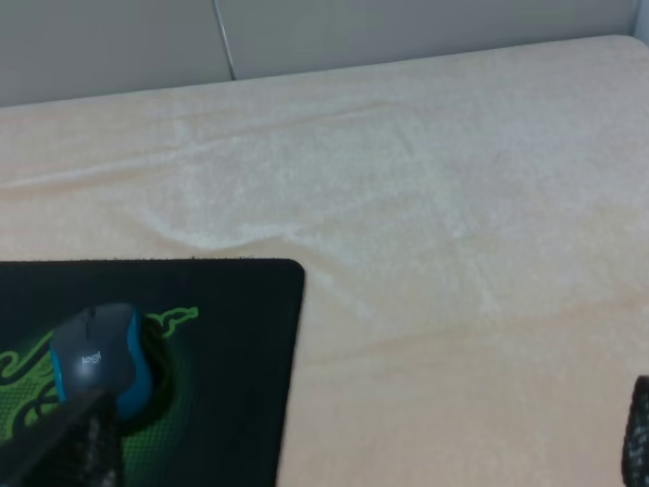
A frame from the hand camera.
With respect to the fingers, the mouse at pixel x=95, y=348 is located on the left.
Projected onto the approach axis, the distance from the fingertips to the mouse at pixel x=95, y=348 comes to 255 mm.
